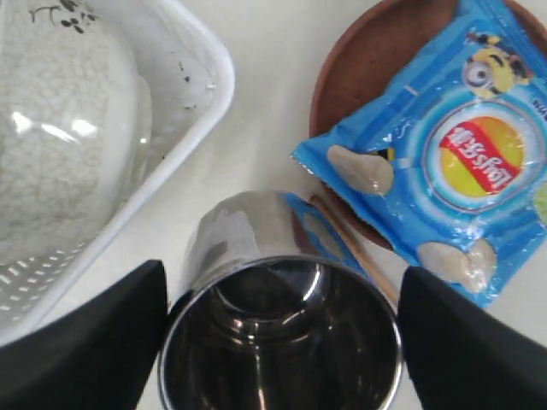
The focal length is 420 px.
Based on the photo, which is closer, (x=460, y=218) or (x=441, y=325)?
(x=441, y=325)

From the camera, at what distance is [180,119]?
0.788ft

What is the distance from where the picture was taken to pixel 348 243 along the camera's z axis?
0.26 m

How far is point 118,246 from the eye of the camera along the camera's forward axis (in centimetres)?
25.1

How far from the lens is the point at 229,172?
0.25 meters

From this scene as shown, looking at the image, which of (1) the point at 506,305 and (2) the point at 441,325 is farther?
(1) the point at 506,305

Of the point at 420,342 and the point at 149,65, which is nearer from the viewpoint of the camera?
the point at 420,342

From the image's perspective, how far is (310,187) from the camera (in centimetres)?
25.3

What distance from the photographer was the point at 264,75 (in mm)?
239

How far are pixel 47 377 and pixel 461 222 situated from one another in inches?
7.64

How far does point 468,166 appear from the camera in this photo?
0.20 metres

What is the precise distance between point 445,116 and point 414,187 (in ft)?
0.12

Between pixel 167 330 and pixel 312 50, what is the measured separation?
18.2 centimetres

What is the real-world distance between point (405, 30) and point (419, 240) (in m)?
0.11

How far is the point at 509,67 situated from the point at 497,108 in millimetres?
20

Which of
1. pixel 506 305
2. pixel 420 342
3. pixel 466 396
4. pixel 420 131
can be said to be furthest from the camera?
pixel 506 305

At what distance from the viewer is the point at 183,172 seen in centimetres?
24.6

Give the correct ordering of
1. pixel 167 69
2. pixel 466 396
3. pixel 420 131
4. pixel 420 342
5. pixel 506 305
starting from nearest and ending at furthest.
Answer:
pixel 466 396, pixel 420 342, pixel 420 131, pixel 167 69, pixel 506 305

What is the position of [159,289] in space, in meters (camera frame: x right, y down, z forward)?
(-0.029, 0.026, 0.109)

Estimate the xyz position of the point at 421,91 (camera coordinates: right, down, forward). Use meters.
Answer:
(0.072, -0.046, 0.204)

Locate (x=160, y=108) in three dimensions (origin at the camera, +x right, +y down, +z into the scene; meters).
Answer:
(-0.063, -0.045, 0.238)

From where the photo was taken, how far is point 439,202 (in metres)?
0.21

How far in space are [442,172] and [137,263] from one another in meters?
0.18
